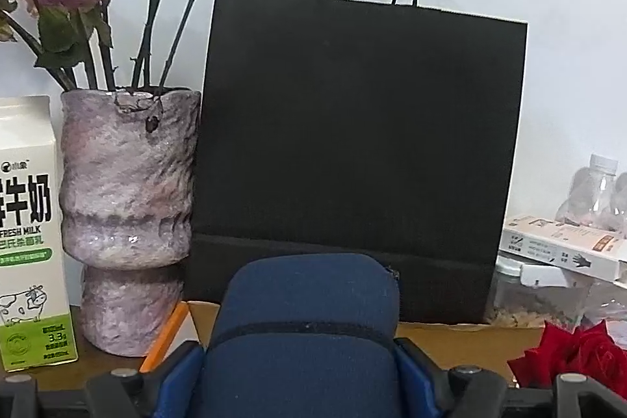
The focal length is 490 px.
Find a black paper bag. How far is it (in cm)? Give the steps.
Location: (355, 125)
Edge pixels: (198, 142), (510, 173)
Apparent size = sqrt((510 - 198)^2 + (173 - 142)^2) = 314 px
True size: about 24.8 cm
Distance from the camera = focal length * true size / apparent size = 490 * 24.8 / 314 = 38.7 cm
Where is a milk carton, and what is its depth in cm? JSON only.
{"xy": [12, 134], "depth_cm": 33.1}
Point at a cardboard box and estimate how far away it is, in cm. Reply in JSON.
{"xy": [590, 251], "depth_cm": 36.1}
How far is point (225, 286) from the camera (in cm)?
39.7
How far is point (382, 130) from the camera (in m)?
0.364
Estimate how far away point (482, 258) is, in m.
0.380
